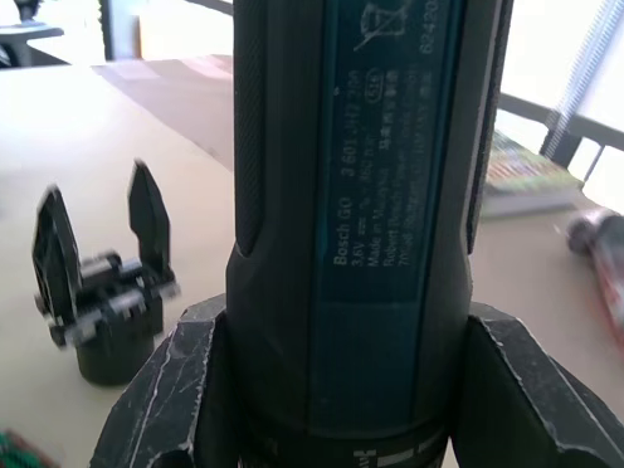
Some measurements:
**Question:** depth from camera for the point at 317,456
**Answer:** Depth: 2.8in.

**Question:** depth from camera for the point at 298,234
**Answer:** Depth: 2.5in.

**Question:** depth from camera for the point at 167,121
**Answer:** Depth: 25.6in.

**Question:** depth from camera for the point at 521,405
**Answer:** Depth: 2.4in.

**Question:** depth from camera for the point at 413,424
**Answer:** Depth: 2.8in.

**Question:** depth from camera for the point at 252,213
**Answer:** Depth: 2.6in.

